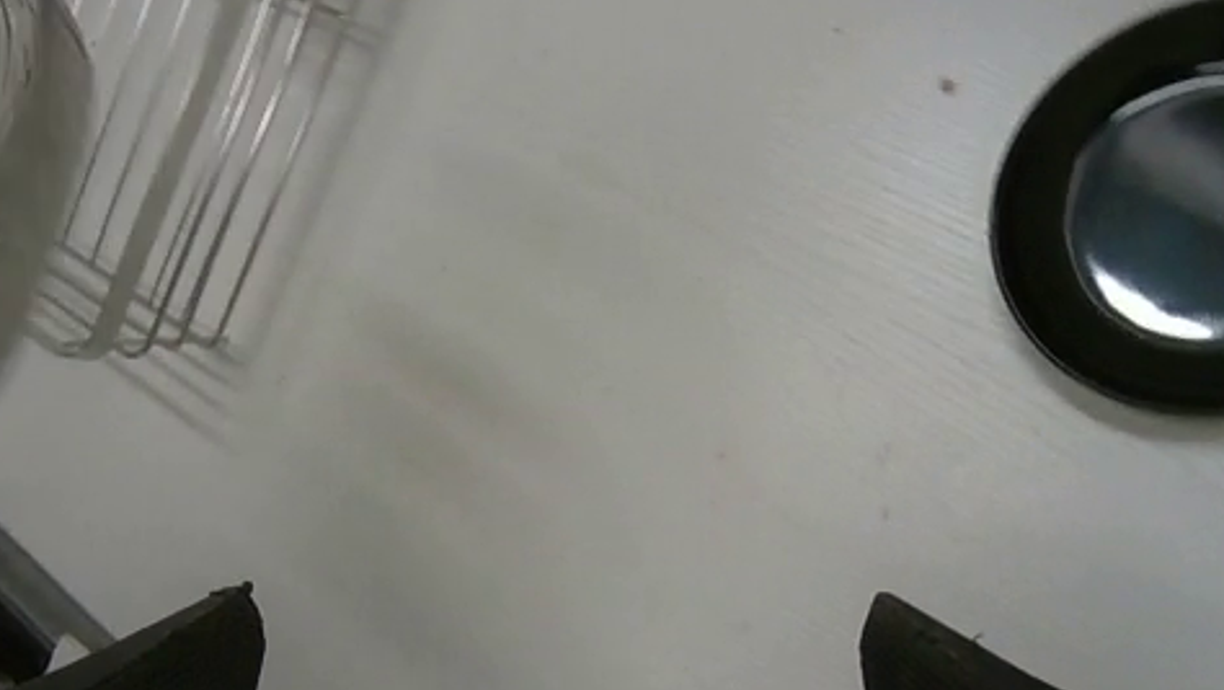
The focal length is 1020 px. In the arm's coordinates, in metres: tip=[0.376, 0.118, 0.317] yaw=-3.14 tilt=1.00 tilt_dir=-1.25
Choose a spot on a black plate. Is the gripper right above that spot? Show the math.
Black plate: at (1212, 200)
Spot straight below the gripper: (905, 566)
Gap right in the image ~ 0.111 m
Gap up in the image ~ 0.134 m
Image right, in the arm's axes = (cos(yaw), sin(yaw)) = (cos(-3.14), sin(-3.14)) = (-1.000, -0.002)
Image up, in the arm's axes = (-sin(yaw), cos(yaw)) = (0.002, -1.000)
Move = gap right * image right + gap up * image up = 0.111 * (-1.000, -0.002) + 0.134 * (0.002, -1.000) = (-0.111, -0.134) m
Goal = tip + move = (0.376, 0.118) + (-0.111, -0.134) = (0.265, -0.016) m
Distance to move = sqrt((-0.111)**2 + (-0.134)**2) = 0.174 m
Lined up (within 0.02 m)? 0.174 >= 0.02, so no
